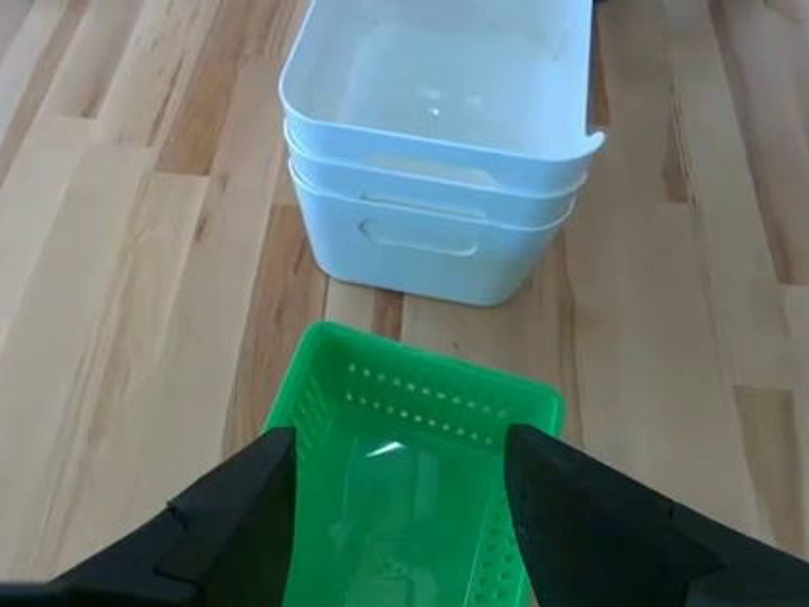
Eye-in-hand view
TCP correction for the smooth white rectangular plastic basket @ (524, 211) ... 6.4 centimetres right, 2.0 centimetres up
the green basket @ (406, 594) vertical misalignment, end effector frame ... 14.5 centimetres down
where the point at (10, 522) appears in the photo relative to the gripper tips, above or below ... below
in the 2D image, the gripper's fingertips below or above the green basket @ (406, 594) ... above
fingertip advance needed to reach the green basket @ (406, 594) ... 13.0 centimetres
